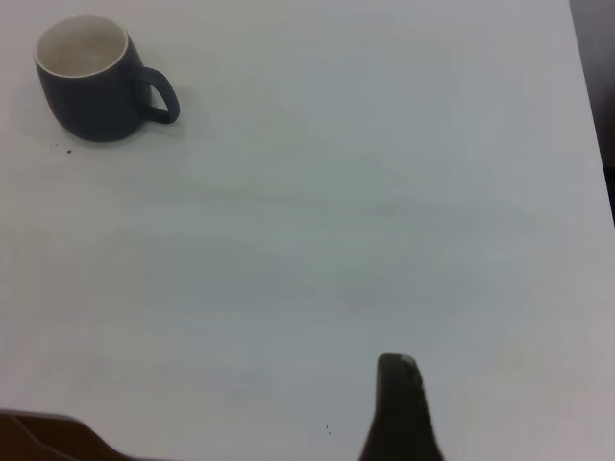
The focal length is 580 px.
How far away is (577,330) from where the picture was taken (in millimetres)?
493

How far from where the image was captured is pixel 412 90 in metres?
0.619

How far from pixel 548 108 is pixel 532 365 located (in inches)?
11.06

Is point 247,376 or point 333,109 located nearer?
point 247,376

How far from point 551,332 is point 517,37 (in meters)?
0.348

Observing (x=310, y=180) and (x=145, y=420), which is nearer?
(x=145, y=420)

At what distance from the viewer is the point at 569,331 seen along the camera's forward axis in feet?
1.617

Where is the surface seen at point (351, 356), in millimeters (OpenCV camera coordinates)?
(40, 99, 478)

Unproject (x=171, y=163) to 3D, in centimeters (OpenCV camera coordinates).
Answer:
(-12.6, -7.0, 56.7)

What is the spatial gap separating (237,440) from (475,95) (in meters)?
0.418

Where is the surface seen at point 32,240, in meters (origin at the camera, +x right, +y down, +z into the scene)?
(-0.240, 0.005, 0.523)

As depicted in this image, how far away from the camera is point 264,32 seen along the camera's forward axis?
65.6 centimetres

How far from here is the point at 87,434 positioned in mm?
448

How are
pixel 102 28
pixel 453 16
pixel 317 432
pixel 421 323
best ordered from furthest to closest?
pixel 453 16, pixel 102 28, pixel 421 323, pixel 317 432

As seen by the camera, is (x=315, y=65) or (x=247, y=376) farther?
(x=315, y=65)

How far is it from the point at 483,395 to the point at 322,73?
14.28 inches

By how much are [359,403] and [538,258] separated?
0.689 feet

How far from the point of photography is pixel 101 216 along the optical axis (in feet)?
1.762

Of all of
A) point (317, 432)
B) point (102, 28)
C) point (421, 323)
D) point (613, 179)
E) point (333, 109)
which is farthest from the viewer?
point (613, 179)

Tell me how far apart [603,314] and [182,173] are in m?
0.397

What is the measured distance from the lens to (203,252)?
521 mm

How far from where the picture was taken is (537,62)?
2.108 ft

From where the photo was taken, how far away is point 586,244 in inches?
21.00
